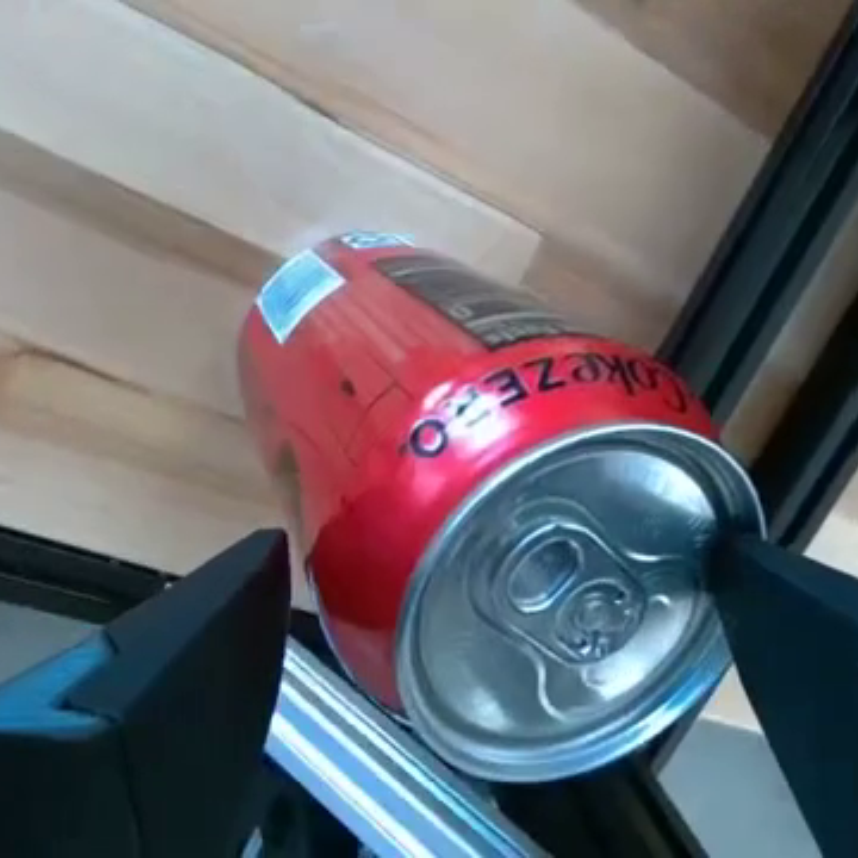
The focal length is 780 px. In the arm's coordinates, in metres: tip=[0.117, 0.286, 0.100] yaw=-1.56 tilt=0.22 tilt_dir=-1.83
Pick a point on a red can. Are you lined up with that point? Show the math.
Red can: pixel (458, 525)
Going straight down, the gripper lands at: (523, 563)
Error right in the image ≈ -0.012 m
Error up in the image ≈ 0.014 m
Image right, in the arm's axes = (cos(yaw), sin(yaw)) = (cos(-1.56), sin(-1.56)) = (0.011, -1.000)
Image up, in the arm's axes = (-sin(yaw), cos(yaw)) = (1.000, 0.011)
Move = error right · image right + error up · image up = -0.012 · (0.011, -1.000) + 0.014 · (1.000, 0.011) = (0.014, 0.012) m
Goal = tip + move = (0.117, 0.286) + (0.014, 0.012) = (0.131, 0.298) m
Distance to move = √(0.014² + 0.012²) = 0.018 m
Lined up (within 0.02 m)? 0.018 < 0.02, so yes
